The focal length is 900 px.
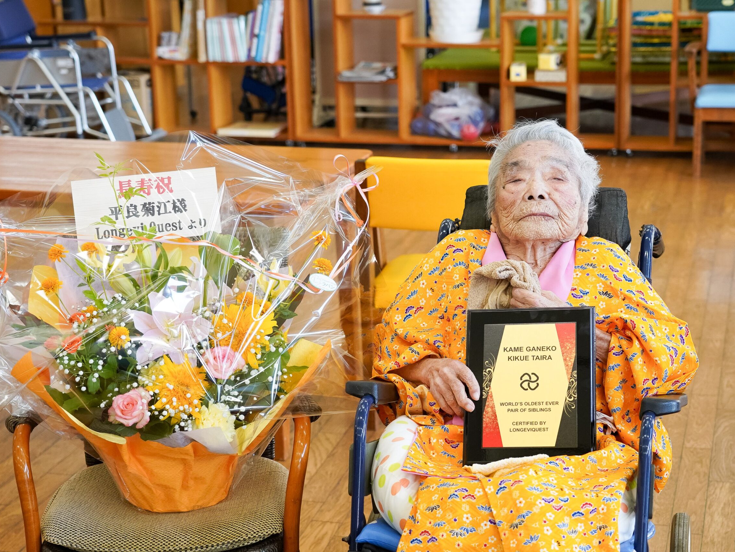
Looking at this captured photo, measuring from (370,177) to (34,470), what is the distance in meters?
1.36

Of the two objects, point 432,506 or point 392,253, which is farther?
point 392,253

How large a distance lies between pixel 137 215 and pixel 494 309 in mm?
675

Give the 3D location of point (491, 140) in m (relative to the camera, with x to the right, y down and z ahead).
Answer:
(0.30, -0.33, 2.20)

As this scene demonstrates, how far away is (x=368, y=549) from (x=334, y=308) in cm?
45

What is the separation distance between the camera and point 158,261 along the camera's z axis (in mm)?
1457

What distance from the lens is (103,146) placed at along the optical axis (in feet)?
10.5

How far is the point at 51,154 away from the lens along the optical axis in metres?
3.13

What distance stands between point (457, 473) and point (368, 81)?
4.76 m

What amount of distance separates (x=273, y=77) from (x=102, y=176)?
5.56m

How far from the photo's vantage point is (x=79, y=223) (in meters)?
1.56

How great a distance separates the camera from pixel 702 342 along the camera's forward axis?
349 cm

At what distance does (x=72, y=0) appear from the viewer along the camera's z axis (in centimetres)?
668

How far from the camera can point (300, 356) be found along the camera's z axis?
153 cm

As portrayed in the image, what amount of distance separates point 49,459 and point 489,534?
1.73 m

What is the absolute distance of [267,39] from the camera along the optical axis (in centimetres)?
619

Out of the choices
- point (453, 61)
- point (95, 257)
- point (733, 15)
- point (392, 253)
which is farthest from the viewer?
point (453, 61)

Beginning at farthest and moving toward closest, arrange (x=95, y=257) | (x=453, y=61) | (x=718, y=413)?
(x=453, y=61)
(x=718, y=413)
(x=95, y=257)

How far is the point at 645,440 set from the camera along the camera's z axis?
5.08ft

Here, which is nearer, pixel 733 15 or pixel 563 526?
pixel 563 526

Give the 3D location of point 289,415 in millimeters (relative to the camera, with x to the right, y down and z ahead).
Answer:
(-133, 236, 1535)

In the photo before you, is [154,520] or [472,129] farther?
[472,129]

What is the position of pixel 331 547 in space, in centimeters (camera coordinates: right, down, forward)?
(-9, 70, 232)
